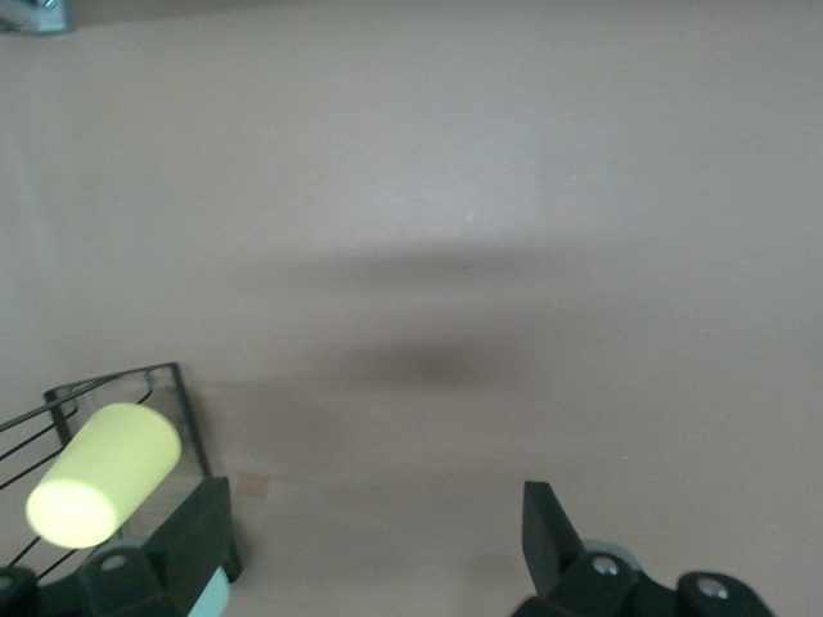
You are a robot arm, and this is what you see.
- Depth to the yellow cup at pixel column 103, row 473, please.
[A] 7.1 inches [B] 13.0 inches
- [B] 13.0 inches
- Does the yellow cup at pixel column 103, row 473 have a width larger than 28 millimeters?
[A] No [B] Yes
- [B] Yes
